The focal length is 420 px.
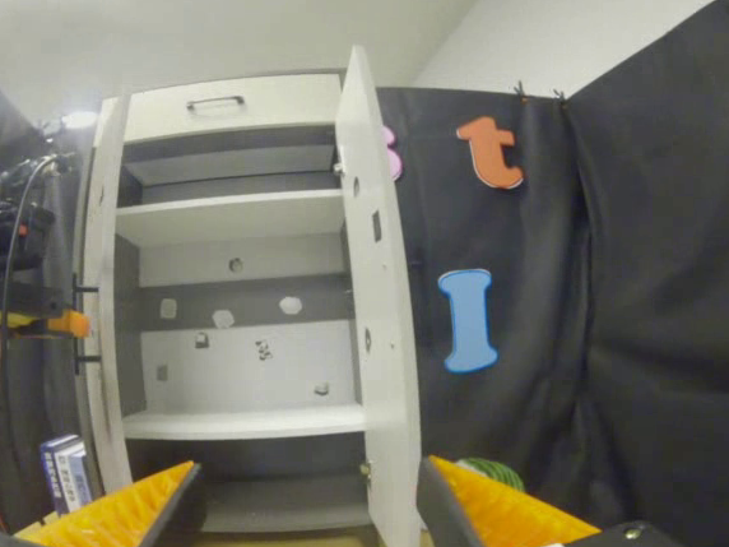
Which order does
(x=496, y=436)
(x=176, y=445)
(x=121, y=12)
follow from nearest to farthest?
(x=176, y=445) < (x=496, y=436) < (x=121, y=12)

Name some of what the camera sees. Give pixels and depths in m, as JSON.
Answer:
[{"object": "shoe cabinet", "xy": [236, 338], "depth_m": 0.956}]

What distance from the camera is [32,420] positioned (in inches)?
34.64

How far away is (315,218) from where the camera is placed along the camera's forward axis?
2.912 feet

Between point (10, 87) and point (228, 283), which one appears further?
point (10, 87)

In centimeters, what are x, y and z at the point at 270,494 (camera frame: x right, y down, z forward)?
(-20.2, 58.0, 80.0)

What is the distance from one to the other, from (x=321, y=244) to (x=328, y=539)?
79.6cm

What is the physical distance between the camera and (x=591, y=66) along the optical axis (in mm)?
1149

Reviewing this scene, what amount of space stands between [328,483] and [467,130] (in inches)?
48.98

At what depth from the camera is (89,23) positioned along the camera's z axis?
1.398 meters

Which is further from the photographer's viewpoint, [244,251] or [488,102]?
[488,102]

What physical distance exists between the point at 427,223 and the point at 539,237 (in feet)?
1.174

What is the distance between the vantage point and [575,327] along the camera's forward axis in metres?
1.130

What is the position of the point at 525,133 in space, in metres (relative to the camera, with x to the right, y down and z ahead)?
(0.558, -0.538, 1.238)

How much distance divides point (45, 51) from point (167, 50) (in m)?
0.766

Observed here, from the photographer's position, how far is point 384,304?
20.18 inches

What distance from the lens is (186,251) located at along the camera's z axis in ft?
3.195

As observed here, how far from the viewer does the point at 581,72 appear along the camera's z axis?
1200 mm
